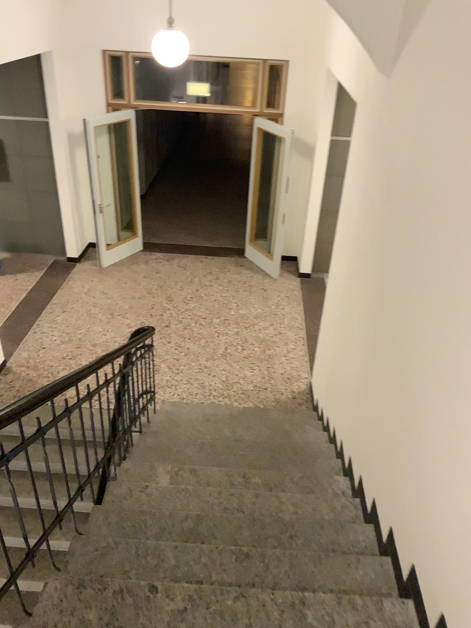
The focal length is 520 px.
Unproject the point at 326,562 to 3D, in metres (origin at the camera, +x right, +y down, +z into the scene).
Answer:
(0.43, 1.19, 2.44)

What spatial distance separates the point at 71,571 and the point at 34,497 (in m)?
0.37

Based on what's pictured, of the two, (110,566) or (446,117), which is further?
(110,566)

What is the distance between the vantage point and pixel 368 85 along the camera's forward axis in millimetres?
3594

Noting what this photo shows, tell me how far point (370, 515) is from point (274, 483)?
2.19ft

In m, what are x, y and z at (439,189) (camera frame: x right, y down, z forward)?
(0.86, -0.49, 2.19)

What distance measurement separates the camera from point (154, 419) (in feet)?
15.0

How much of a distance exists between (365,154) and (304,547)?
8.41 feet

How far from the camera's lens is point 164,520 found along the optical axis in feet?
9.22

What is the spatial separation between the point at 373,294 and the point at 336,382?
1175mm

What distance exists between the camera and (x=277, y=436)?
14.1 ft

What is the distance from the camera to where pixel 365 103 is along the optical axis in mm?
3682

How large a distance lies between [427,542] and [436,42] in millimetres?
2155

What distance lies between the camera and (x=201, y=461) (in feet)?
12.1

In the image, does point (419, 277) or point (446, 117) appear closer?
point (446, 117)

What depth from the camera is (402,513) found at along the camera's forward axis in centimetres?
239

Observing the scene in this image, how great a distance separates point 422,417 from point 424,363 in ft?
0.75

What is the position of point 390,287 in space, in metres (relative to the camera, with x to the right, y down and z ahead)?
(0.85, -0.11, 2.85)

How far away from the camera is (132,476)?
3406 millimetres

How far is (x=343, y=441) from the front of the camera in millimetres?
3715
